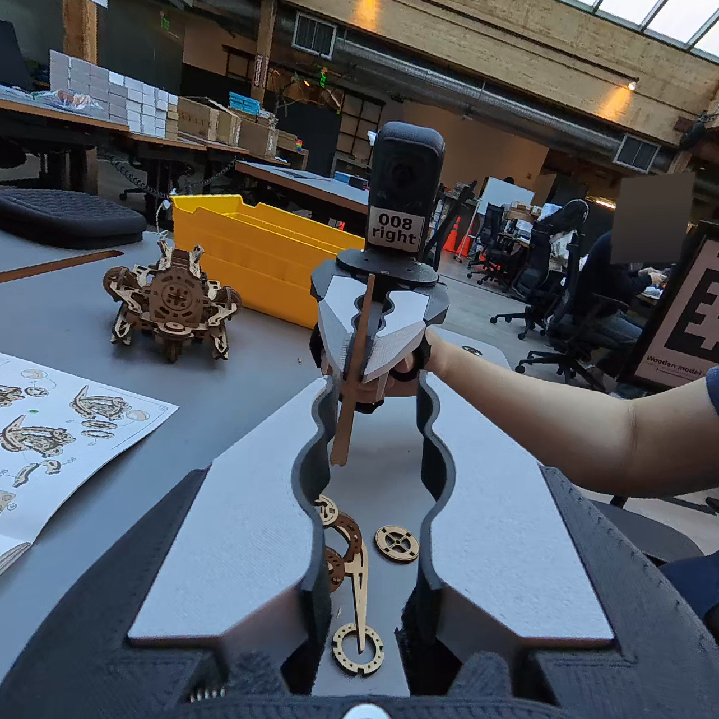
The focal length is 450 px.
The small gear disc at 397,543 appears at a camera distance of 27.3 centimetres.
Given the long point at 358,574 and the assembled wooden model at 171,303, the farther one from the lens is the assembled wooden model.
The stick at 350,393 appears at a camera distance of 22.3 centimetres.
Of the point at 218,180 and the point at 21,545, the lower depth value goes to the point at 21,545.
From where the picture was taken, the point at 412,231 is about 33.9 centimetres away.
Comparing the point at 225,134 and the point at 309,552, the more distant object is the point at 225,134.
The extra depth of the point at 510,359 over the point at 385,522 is 328.0 centimetres.
